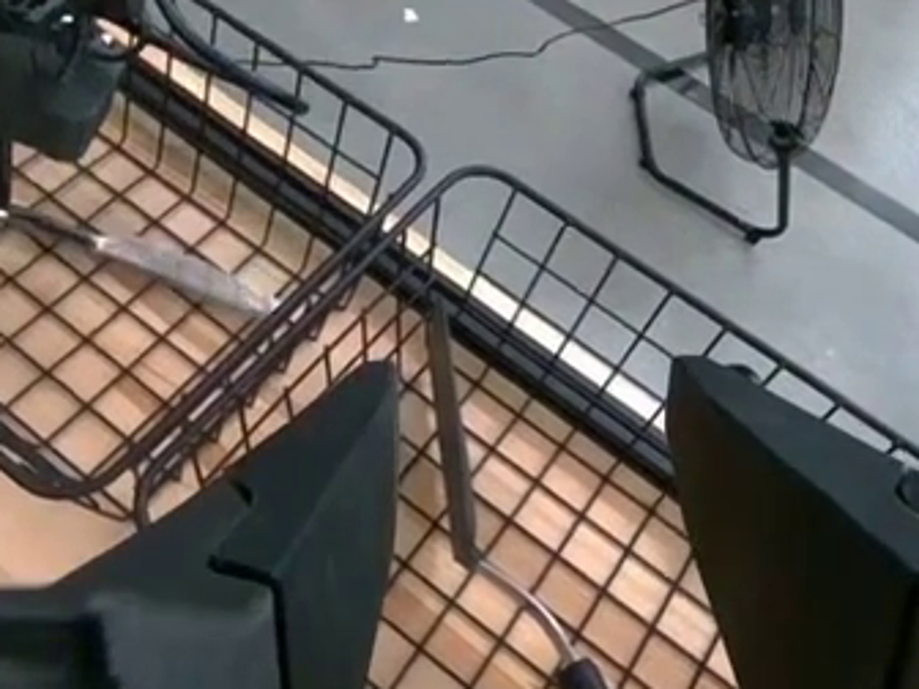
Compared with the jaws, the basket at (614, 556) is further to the right in the image.
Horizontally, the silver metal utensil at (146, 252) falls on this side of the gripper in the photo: left
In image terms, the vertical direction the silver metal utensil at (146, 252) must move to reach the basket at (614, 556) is down.
